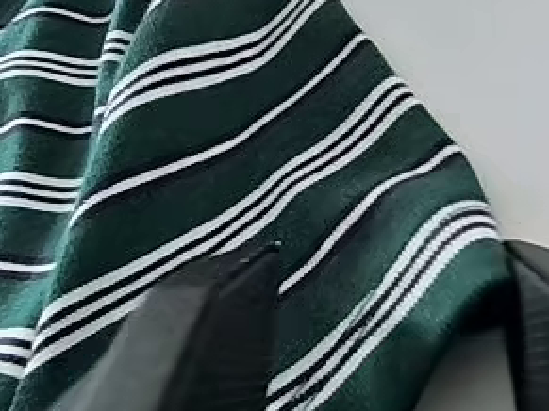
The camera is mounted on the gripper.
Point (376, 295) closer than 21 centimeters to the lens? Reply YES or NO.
YES.
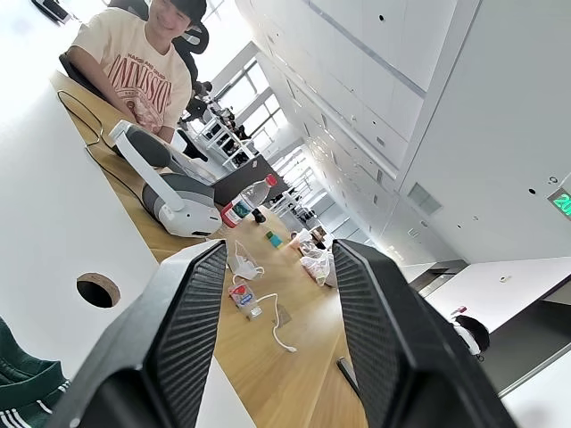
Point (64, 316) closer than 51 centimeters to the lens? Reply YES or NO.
YES.
